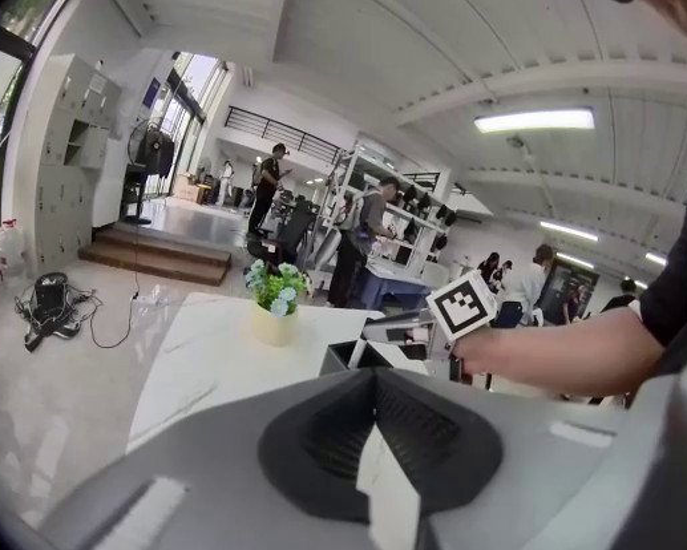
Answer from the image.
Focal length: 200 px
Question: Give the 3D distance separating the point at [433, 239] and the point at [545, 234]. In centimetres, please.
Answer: 321.6 centimetres

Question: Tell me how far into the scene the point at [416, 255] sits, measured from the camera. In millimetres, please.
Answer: 3760 millimetres

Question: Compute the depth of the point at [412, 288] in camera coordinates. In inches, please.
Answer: 82.7 inches

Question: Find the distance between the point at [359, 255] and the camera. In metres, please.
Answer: 1.896 metres

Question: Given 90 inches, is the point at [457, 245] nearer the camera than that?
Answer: no

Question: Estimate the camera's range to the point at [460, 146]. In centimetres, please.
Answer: 264.6 centimetres

